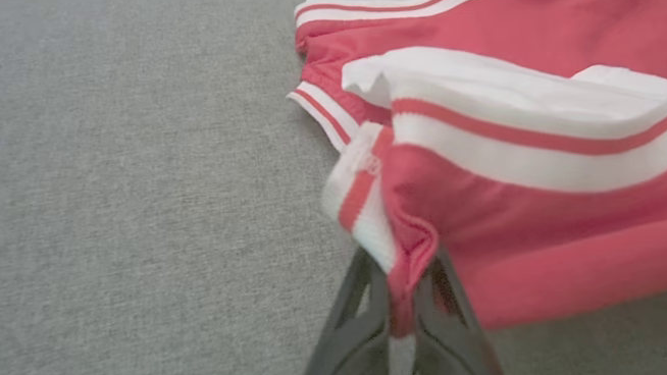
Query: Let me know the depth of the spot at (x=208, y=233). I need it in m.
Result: About 0.180 meters
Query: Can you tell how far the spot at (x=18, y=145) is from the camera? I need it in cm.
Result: About 21.7 centimeters
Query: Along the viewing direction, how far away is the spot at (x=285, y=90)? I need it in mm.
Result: About 238 millimeters
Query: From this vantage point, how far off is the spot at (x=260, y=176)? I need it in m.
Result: About 0.198 meters
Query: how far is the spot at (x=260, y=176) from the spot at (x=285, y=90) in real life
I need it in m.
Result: About 0.058 meters
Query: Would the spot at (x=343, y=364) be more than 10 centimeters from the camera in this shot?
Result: No
